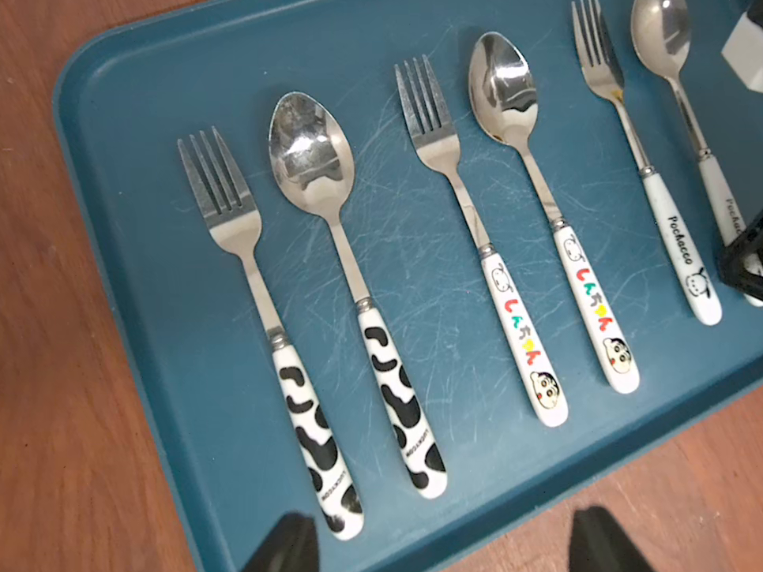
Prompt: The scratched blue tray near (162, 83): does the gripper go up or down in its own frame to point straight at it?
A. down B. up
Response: B. up

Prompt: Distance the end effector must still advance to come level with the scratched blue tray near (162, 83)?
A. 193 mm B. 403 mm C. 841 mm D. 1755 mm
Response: A. 193 mm

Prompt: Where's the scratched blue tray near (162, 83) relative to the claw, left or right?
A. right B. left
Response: B. left

